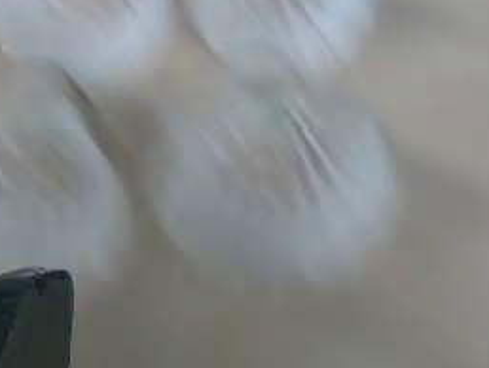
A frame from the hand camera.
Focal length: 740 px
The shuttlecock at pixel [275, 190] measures 7 cm across.
